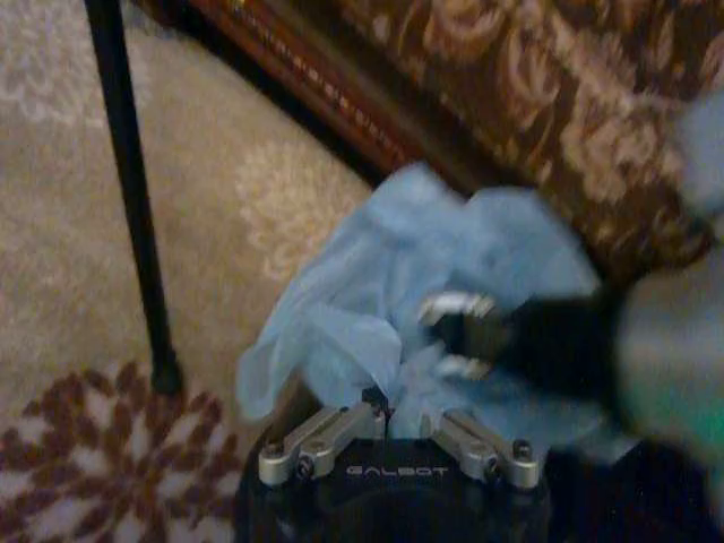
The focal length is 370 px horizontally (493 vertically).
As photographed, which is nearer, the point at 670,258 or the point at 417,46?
the point at 417,46

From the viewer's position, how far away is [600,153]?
0.75m

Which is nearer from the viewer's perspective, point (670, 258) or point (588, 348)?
point (588, 348)

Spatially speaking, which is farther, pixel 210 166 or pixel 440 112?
pixel 440 112

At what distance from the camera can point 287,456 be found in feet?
0.43

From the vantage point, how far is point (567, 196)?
2.547ft

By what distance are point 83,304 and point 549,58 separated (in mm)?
795

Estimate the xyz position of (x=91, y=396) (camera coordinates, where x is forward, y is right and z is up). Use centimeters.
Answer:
(37.0, -28.1, -9.4)

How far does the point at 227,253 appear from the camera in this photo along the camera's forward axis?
1.921 ft

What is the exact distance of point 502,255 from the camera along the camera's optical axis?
292 millimetres

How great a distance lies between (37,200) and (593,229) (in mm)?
965

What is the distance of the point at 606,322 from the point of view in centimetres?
18.9

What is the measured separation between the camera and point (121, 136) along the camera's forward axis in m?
0.28

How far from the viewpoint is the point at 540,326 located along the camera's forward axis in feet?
0.72

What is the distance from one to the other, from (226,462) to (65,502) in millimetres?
144

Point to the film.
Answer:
(375, 306)

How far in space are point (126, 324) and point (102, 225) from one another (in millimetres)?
121

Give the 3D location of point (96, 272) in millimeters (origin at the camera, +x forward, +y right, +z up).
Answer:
(440, -327, 2)
